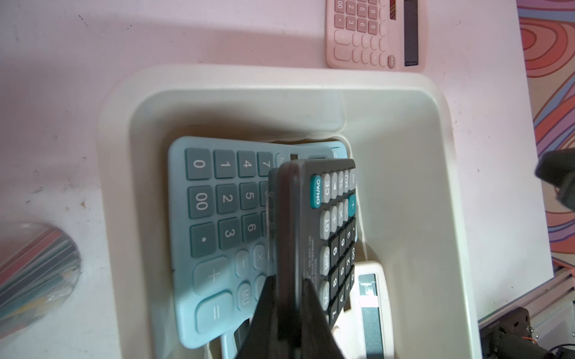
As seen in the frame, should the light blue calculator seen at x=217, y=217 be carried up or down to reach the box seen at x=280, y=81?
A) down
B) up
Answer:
B
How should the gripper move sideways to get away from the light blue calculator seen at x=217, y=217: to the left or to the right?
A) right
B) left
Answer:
A
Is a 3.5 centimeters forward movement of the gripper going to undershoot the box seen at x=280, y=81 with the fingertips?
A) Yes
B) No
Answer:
A
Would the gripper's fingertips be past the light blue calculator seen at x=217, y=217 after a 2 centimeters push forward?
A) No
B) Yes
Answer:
A
